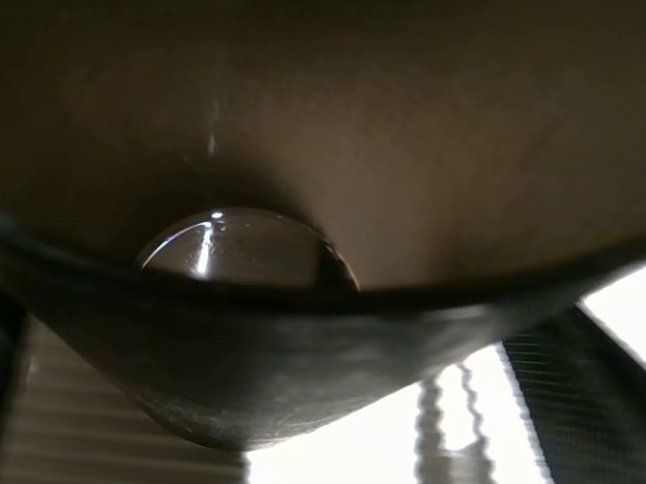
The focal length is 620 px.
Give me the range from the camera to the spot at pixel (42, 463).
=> Approximately 12.2 centimetres.
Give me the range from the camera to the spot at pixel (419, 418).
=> Approximately 13.9 centimetres.
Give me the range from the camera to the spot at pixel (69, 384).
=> Approximately 13.1 centimetres.
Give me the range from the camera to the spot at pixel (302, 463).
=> Approximately 13.1 centimetres.
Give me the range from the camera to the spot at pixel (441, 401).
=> Approximately 14.1 centimetres.
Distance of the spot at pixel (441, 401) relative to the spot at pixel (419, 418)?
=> 0.7 centimetres
